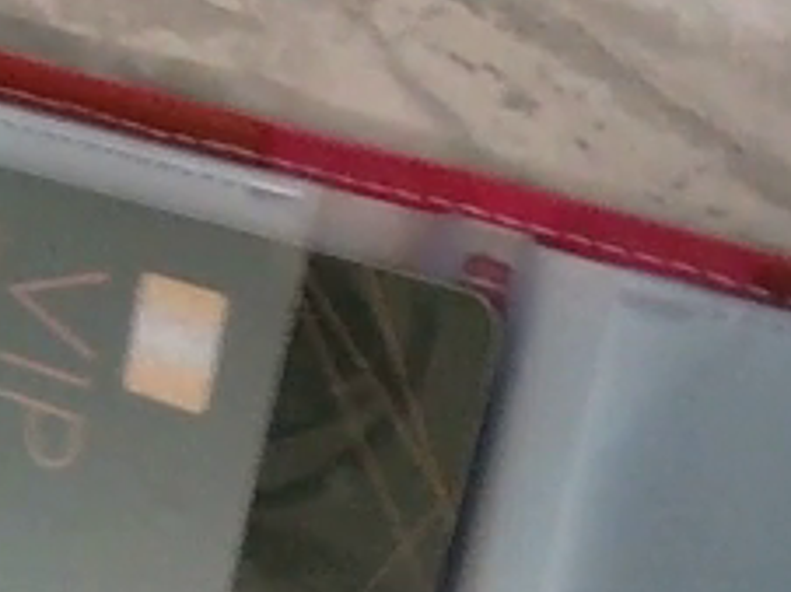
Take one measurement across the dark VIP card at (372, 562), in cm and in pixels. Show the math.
True span ≈ 1.8 cm
Endpoints: (246, 532), (443, 579)
Span in the image = √((443 − 246)² + (579 − 532)²) = 203 px
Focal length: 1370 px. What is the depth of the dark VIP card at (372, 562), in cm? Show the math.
Distance = focal length × true span ÷ span in the image = 1370 × 1.8 ÷ 203 = 12.1 cm
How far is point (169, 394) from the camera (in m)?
0.126
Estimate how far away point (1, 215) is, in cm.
13.2
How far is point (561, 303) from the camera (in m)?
0.114
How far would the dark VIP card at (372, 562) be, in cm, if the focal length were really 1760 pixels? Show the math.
Distance = focal length × true span ÷ span in the image = 1760 × 1.8 ÷ 203 = 15.6 cm
